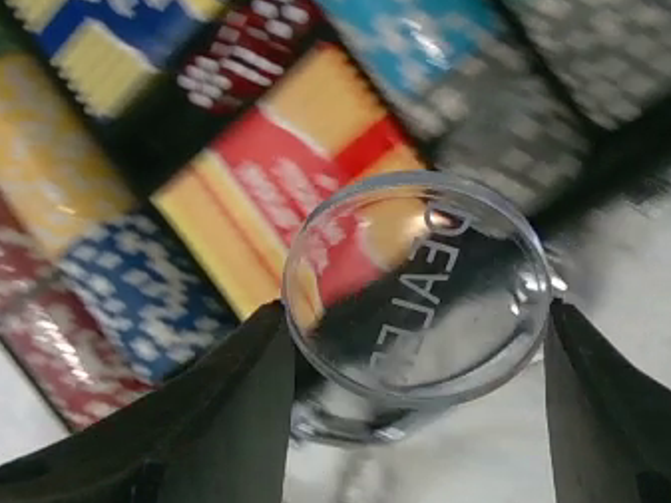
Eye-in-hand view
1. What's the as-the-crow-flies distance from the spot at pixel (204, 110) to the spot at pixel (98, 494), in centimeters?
20.8 cm.
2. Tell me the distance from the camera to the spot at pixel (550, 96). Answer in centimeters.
20.1 cm.
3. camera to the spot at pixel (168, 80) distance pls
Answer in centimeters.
26.7 cm.
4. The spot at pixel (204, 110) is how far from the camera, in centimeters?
26.5 cm.
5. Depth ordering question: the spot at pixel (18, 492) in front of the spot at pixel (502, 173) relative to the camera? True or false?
True.
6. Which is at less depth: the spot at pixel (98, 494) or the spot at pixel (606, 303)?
The spot at pixel (98, 494).
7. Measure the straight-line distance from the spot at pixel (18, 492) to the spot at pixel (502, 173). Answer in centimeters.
16.0 cm.
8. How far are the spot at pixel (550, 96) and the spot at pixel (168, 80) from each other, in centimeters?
13.0 cm.
